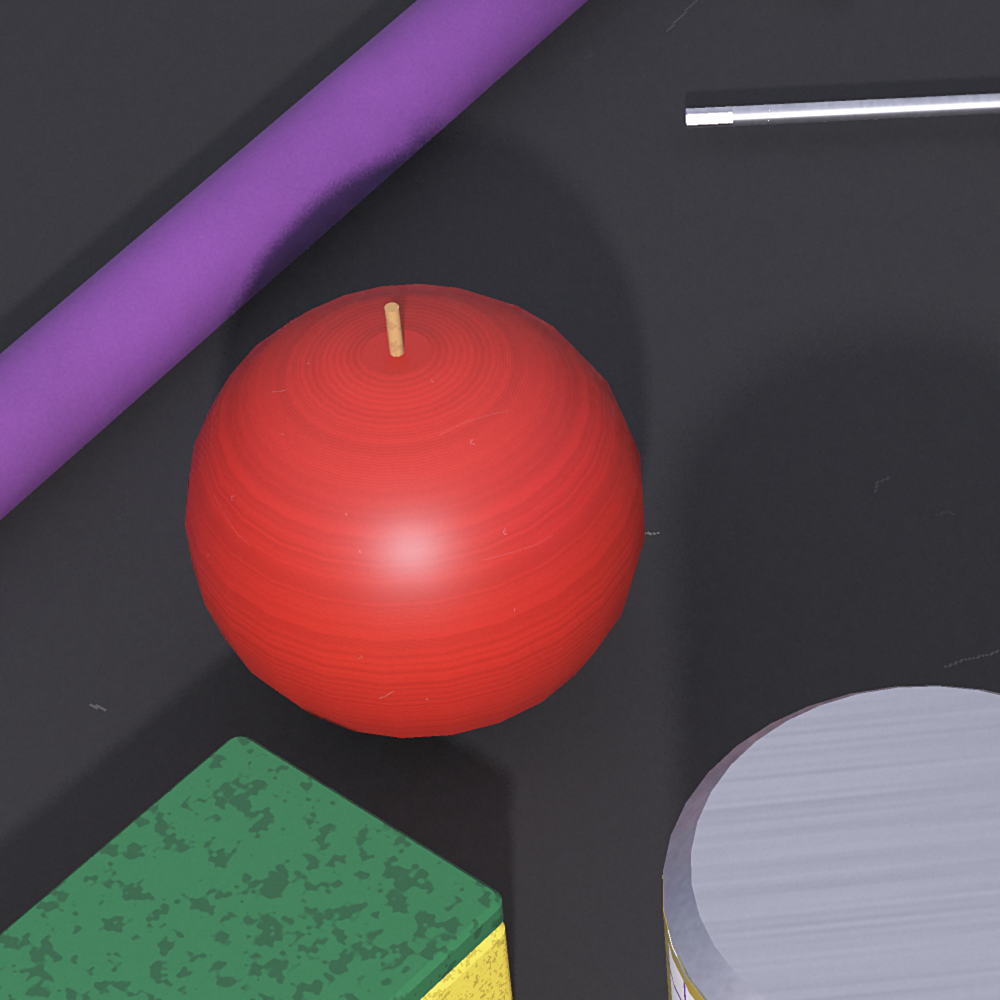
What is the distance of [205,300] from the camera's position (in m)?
0.757

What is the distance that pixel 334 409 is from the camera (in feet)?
2.117

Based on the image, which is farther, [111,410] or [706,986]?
[111,410]

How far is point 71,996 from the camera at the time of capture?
60.7 centimetres

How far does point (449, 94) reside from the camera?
0.803 m

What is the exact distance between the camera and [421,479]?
63.8 centimetres

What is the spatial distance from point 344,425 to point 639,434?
11.5 centimetres

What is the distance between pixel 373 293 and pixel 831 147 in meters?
0.168

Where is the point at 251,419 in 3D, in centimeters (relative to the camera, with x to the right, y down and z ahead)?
(-4.3, -1.4, 65.3)

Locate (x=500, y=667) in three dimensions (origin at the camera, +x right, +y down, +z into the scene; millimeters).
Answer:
(0, 29, 651)

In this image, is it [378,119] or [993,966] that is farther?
[378,119]

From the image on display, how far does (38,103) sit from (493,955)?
28.9 centimetres

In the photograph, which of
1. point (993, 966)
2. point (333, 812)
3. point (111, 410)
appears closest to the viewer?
point (993, 966)

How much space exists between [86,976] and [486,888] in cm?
6.7

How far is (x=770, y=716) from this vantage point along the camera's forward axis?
0.687 m

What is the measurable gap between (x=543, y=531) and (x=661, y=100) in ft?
0.663

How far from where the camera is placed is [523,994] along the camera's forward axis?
64.5cm

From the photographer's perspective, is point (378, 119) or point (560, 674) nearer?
point (560, 674)

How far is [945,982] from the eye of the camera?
50.0 cm

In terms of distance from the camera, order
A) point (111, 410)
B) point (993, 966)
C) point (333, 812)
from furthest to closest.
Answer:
point (111, 410) > point (333, 812) > point (993, 966)

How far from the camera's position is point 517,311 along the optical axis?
2.202ft

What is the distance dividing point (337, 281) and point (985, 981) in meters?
0.321

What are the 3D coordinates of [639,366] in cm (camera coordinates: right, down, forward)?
(2.8, -2.7, 75.9)
